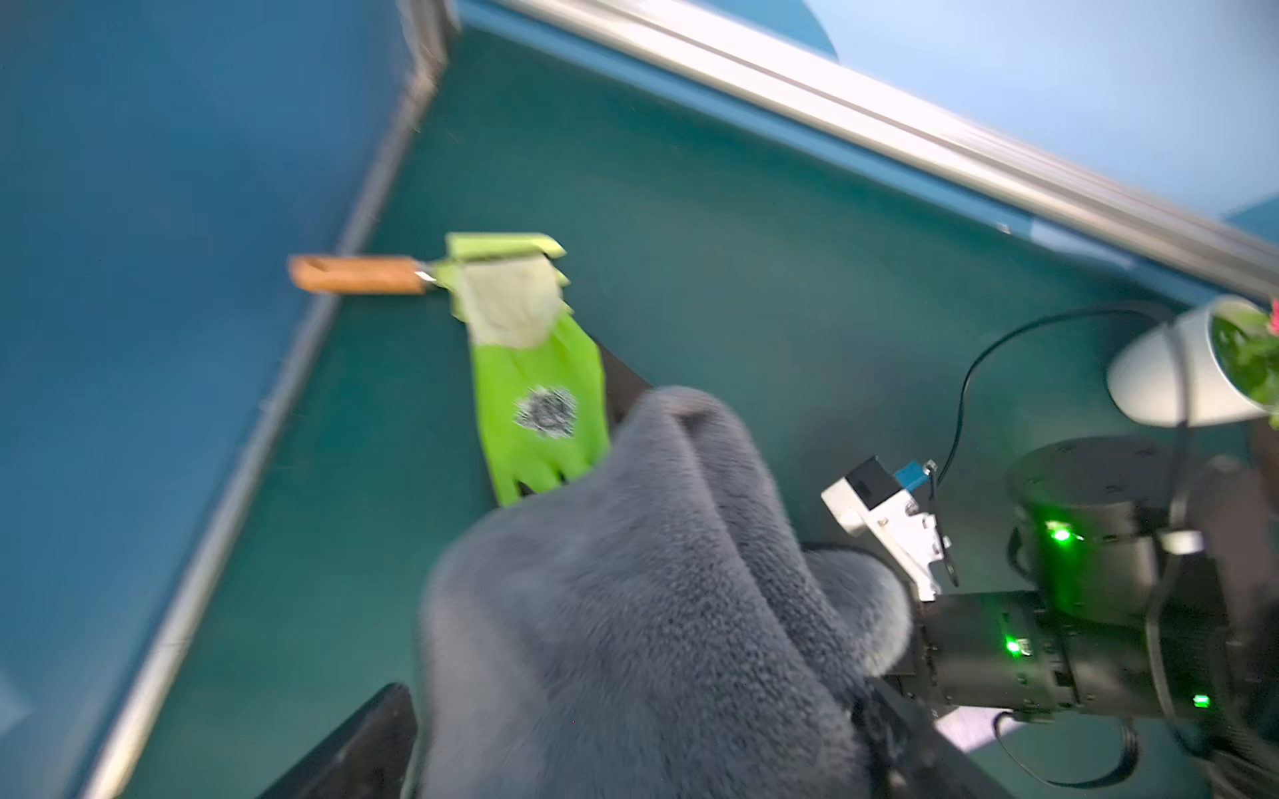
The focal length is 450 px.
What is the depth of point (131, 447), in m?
0.27
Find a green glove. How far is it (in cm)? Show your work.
Position in the image: (541, 401)
Edge pixels: (474, 385), (598, 351)
Size in the image = √((598 - 474)² + (385 - 351)²) = 129 px
Actual size ≈ 9.4 cm
Depth = focal length × actual size / size in the image = 450 × 9.4 / 129 = 32.8 cm
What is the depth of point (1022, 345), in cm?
44.0
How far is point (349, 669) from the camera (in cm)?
29.3
